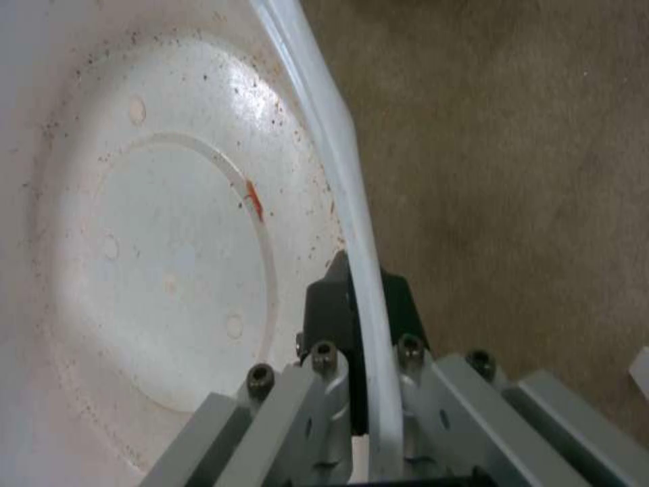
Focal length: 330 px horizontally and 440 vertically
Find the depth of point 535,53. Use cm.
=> It's 59.2 centimetres away.
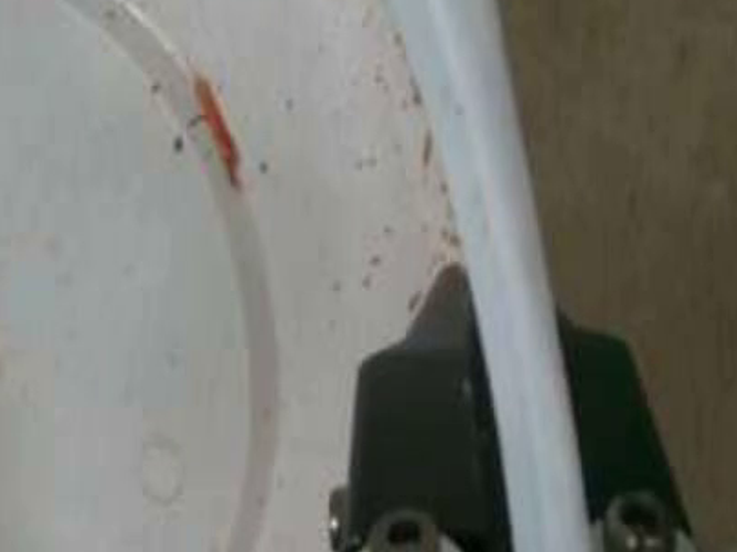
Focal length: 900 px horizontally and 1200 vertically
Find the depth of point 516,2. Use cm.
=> It's 71.1 centimetres away.
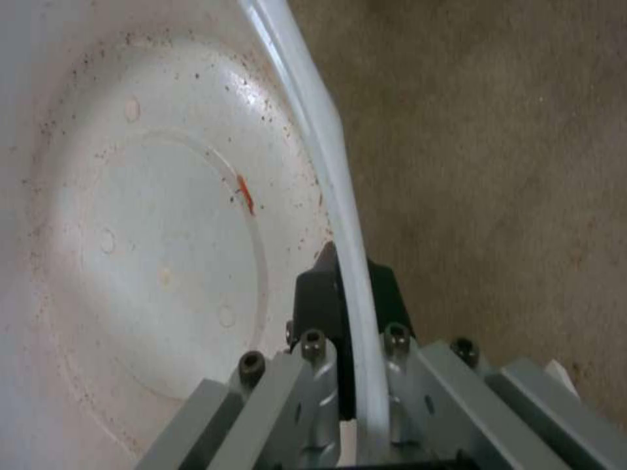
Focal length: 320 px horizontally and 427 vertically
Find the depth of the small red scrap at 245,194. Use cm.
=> It's 16.4 centimetres away.
